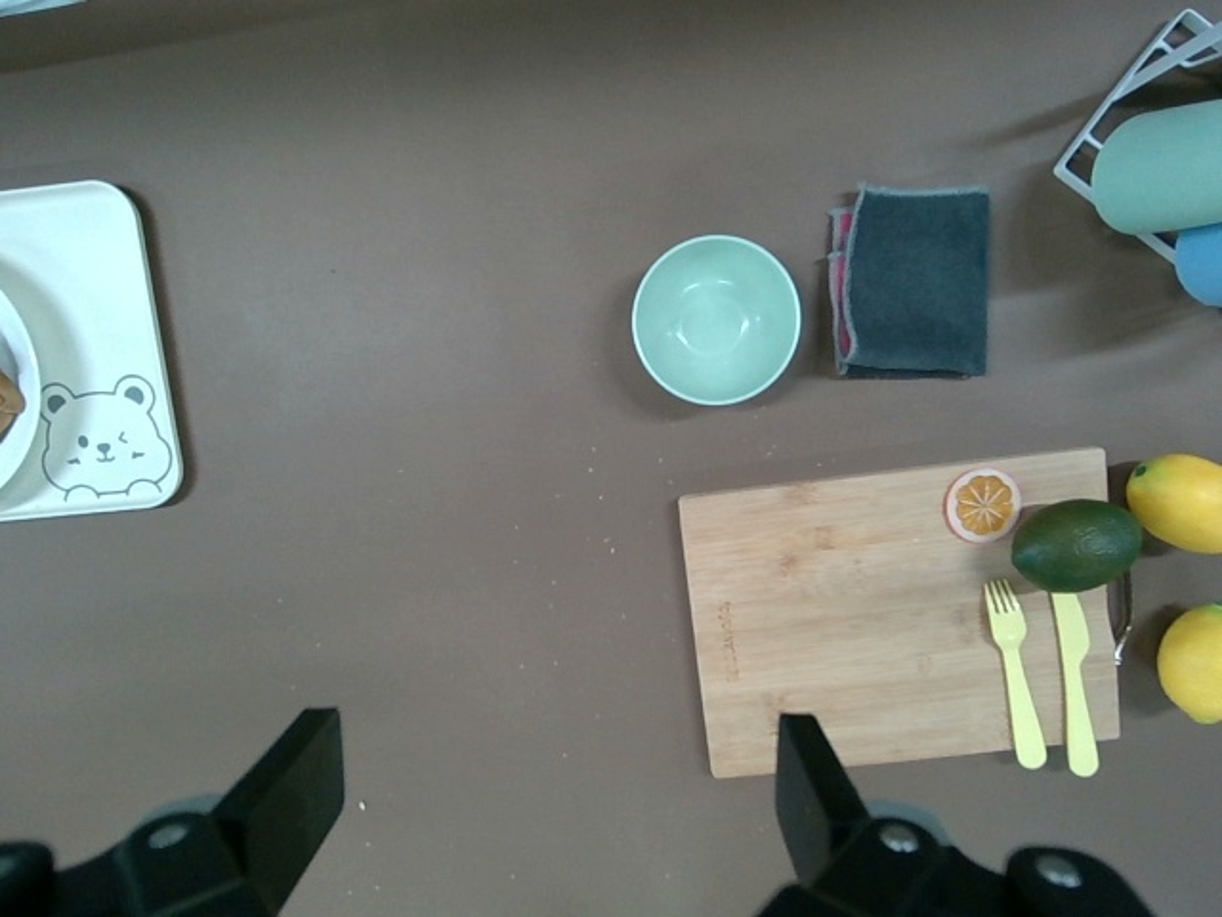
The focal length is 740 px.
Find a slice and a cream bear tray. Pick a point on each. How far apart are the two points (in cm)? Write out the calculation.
Slice: at (982, 497), depth: about 56.6 cm
Cream bear tray: at (73, 266), depth: about 60.3 cm
Offset in the image plane: about 75.4 cm
Depth offset = 60.3 - 56.6 = 3.7 cm
Total distance = sqrt(offset in the image plane^2 + depth offset^2) = sqrt(75.4^2 + 3.7^2) = 75.5 cm
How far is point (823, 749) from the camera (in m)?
0.132
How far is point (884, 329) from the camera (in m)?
0.542
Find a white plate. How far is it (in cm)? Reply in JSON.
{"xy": [20, 362], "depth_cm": 61.6}
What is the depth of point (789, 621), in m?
0.591
